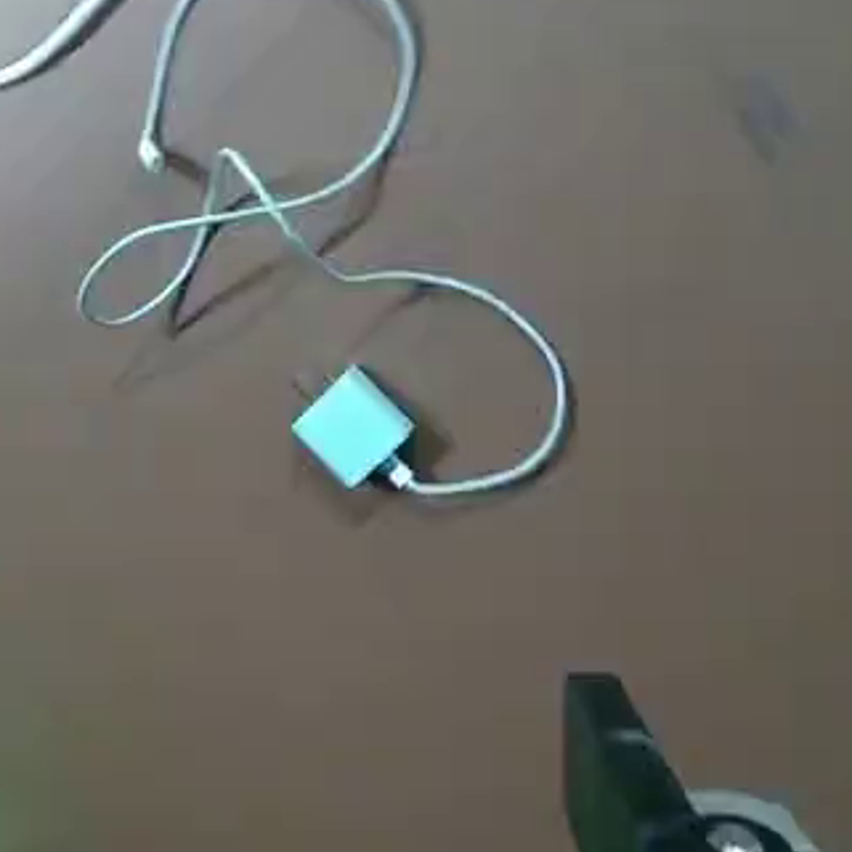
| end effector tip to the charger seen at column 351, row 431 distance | 33.4 cm |
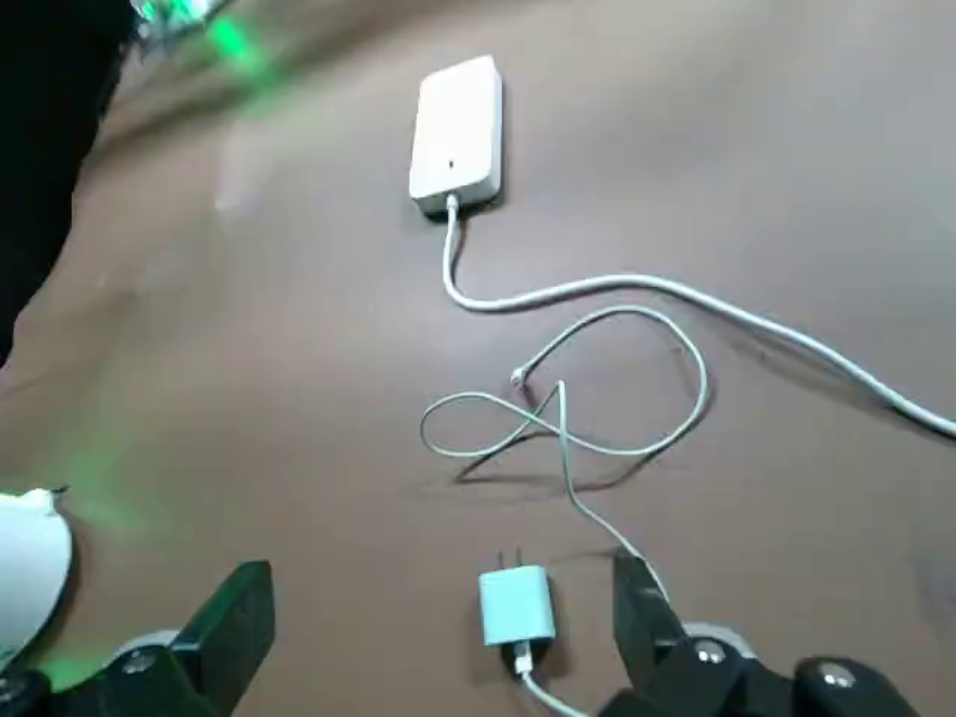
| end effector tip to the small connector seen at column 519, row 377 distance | 30.5 cm |
